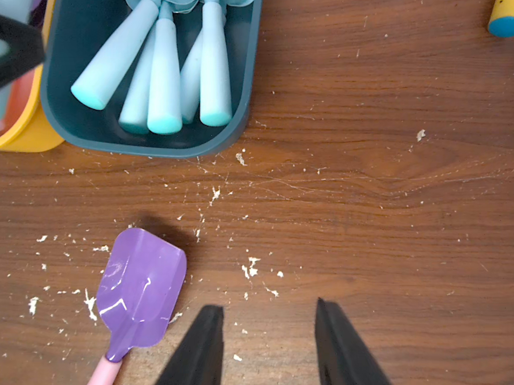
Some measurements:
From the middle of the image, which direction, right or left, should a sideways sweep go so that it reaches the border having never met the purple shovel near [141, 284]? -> right
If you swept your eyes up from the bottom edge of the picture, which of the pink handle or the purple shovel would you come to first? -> the pink handle
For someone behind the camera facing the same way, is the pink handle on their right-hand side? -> no
